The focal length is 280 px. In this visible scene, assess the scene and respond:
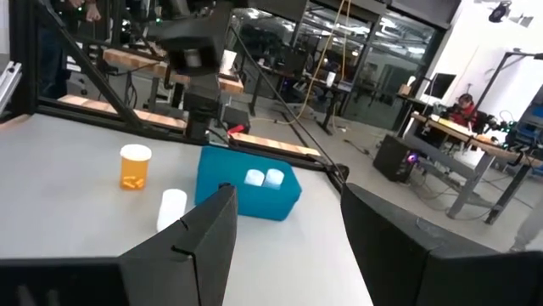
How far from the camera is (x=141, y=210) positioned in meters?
0.437

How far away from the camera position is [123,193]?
1.514 ft

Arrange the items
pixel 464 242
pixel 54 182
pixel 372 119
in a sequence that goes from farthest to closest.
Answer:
pixel 372 119
pixel 54 182
pixel 464 242

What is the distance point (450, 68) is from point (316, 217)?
520.0 centimetres

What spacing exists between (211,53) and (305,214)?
0.394 meters

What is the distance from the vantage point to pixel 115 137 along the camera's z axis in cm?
64.1

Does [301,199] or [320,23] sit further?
[320,23]

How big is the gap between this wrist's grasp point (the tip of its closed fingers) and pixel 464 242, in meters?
0.057

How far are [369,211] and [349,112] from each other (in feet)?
16.778

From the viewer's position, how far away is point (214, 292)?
0.240 ft

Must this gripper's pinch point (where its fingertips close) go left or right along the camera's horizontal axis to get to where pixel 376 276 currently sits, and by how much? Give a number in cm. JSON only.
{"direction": "right", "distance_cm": 2.0}

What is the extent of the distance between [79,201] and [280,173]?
13.43 inches

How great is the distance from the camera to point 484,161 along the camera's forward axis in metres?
3.204

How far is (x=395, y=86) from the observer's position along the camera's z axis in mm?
4880

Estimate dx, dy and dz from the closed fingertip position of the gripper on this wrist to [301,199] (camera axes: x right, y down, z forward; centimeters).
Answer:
(6.1, 8.6, 53.0)

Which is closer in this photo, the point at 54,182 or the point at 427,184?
the point at 54,182

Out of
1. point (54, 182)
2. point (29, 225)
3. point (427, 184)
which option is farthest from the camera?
point (427, 184)

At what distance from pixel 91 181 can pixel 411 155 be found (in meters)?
3.802

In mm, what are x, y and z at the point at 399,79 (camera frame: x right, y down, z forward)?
(2270, -1318, 4857)

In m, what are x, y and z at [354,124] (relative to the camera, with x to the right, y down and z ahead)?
(1.518, -0.538, 5.025)

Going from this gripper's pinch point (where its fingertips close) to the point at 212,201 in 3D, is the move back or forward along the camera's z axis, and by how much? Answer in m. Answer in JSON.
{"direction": "back", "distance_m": 0.024}

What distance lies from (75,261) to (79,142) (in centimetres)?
65.7

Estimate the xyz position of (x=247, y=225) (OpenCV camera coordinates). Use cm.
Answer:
(-4.1, 12.5, 48.6)

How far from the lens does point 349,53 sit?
447.7 cm

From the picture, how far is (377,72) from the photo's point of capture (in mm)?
4767

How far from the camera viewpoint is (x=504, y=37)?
4.188 meters

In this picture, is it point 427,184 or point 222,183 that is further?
point 427,184
